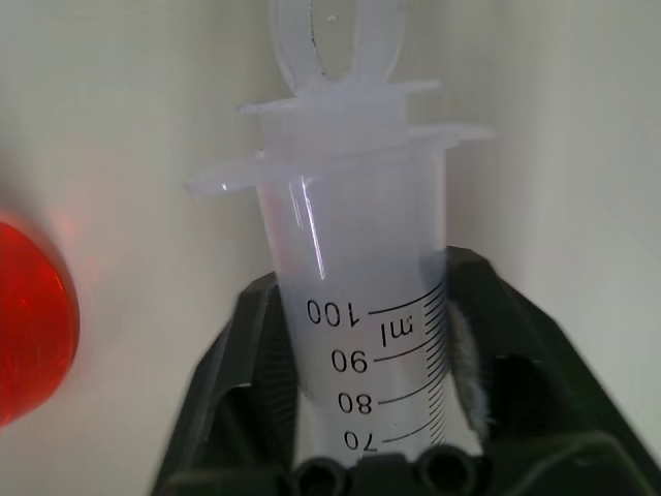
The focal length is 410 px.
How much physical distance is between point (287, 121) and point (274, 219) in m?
0.017

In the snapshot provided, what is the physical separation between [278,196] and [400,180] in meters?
0.021

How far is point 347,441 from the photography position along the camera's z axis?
8.6cm

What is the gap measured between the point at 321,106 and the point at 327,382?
2.07 inches

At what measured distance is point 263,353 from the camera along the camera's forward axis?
0.067 metres

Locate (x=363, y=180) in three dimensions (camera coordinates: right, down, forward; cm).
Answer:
(0.6, -1.1, 6.8)

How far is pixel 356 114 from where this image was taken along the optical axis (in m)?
0.068

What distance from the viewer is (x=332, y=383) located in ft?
0.268

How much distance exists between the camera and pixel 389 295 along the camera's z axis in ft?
0.240

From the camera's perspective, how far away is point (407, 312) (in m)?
0.075

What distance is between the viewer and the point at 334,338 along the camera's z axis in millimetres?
77

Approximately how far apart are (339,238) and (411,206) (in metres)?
0.014

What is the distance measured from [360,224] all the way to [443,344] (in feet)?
0.108

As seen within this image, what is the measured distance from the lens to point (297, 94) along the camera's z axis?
0.230 ft

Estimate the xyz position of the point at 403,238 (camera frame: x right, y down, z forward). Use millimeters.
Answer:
(14, -2, 71)

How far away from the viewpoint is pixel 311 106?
0.224 ft

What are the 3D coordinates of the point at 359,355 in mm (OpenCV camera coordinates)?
(7, 20, 77)

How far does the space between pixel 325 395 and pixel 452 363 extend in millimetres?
27
